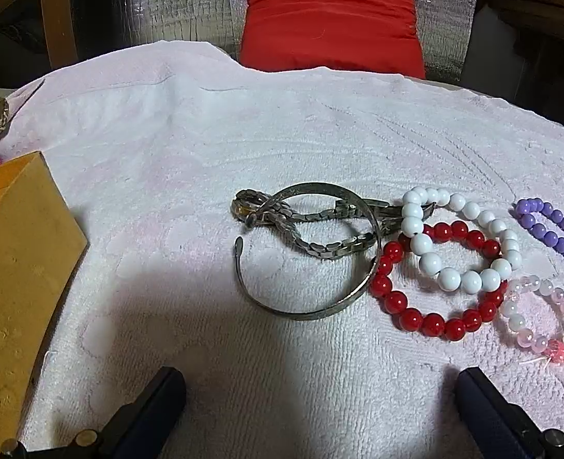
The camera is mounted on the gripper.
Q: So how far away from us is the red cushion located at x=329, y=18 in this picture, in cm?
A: 57.8 centimeters.
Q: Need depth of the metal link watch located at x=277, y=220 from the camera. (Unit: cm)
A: 15.1 centimeters.
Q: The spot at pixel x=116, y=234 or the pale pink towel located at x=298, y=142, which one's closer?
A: The spot at pixel x=116, y=234.
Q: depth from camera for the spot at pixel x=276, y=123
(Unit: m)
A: 0.266 meters.
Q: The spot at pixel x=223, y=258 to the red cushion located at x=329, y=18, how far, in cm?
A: 65.8 centimeters.
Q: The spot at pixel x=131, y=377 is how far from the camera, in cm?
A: 10.3 centimeters.
